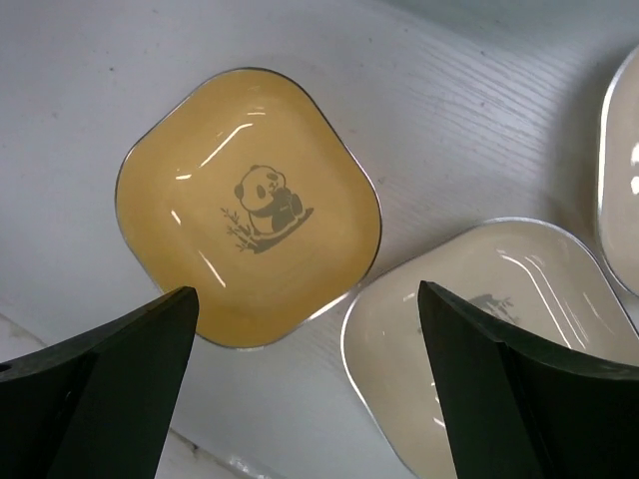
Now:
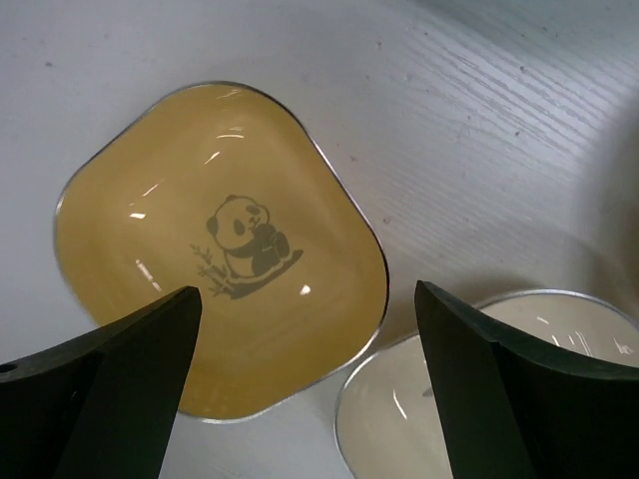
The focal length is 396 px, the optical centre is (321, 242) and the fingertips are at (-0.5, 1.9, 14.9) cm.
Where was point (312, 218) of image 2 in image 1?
[320, 180]
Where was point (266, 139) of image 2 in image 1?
[283, 115]
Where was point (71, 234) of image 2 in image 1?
[128, 201]
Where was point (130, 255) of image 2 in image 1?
[174, 218]
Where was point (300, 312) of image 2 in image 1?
[309, 261]
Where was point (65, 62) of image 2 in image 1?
[124, 66]
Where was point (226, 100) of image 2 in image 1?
[251, 83]
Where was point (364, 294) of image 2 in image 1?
[362, 242]
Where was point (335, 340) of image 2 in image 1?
[338, 280]
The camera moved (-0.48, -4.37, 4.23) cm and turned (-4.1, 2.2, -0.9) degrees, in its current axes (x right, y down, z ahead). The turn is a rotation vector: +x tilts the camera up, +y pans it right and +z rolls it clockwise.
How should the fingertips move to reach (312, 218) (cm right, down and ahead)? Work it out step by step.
Match in image 1: (320, 180)
Lens distortion: small
Without the rotation = (320, 180) rotated by (4.1, -2.2, 0.9) degrees = (306, 150)
Disparity in y = 150 − 218 = -68 px
Pixels from centre = 150 − 242 = -92 px
Depth = (focal length × move down − pixels from centre × move ahead) / disparity = (396 × (-4.37) − (-92) × 4.23) / (-68) = (-1730.52 − (-389.16)) / (-68) = -1341.36 / (-68) = 19.7 cm
Right of the camera = (x − centre x) × depth / focal length = (312 − 321) × 19.7 / 396 = -0.4 cm
Down from the camera = (y − centre y) × depth / focal length = (218 − 242) × 19.7 / 396 = -1.2 cm
From the fingertips = (right, down, depth) − fingertips = (-0.4, -1.2, 19.7) − (-0.5, 1.9, 14.9) = (0.1, -3.1, 4.8) cm
Would the fingertips close on that exact spot? no
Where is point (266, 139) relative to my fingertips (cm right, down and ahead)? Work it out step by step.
Match in image 1: (283, 115)
Lens distortion: small
Without the rotation = (283, 115) rotated by (4.1, -2.2, 0.9) degrees = (269, 82)
Disparity in y = 82 − 139 = -57 px
Pixels from centre = 82 − 242 = -160 px
Depth = (focal length × move down − pixels from centre × move ahead) / disparity = (396 × (-4.37) − (-160) × 4.23) / (-57) = (-1730.52 − (-676.8)) / (-57) = -1053.72 / (-57) = 18.5 cm
Right of the camera = (x − centre x) × depth / focal length = (266 − 321) × 18.5 / 396 = -2.6 cm
Down from the camera = (y − centre y) × depth / focal length = (139 − 242) × 18.5 / 396 = -4.8 cm
From the fingertips = (right, down, depth) − fingertips = (-2.6, -4.8, 18.5) − (-0.5, 1.9, 14.9) = (-2.1, -6.7, 3.6) cm
Would the fingertips close on that exact spot? no
